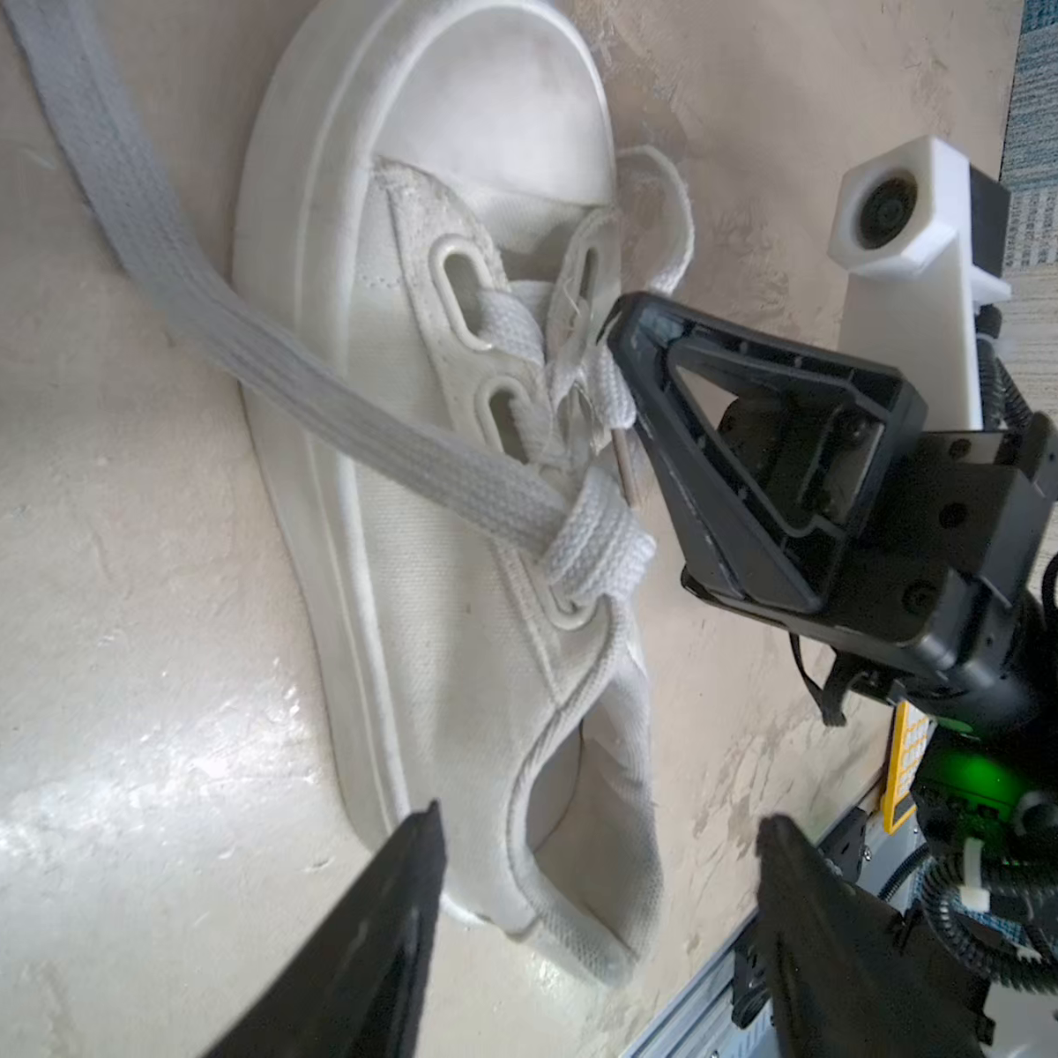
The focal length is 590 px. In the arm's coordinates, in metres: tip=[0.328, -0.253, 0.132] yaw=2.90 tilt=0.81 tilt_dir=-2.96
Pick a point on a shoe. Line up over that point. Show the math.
Shoe: pixel (428, 567)
Spot straight below the gripper: (387, 697)
Offset right in the picture ~ 0.007 m
Offset up in the picture ~ 0.032 m
Picture right, in the arm's axes = (cos(yaw), sin(yaw)) = (cos(2.90), sin(2.90)) = (-0.971, 0.239)
Picture up, in the arm's axes = (-sin(yaw), cos(yaw)) = (-0.239, -0.971)
Move = offset right * picture right + offset up * picture up = 0.007 * (-0.971, 0.239) + 0.032 * (-0.239, -0.971) = (-0.014, -0.029) m
Target = tip + move = (0.328, -0.253) + (-0.014, -0.029) = (0.314, -0.282) m
Length of the move = sqrt((-0.014)**2 + (-0.029)**2) = 0.032 m
Lined up before moving (within 0.02 m)? 0.032 >= 0.02, so no
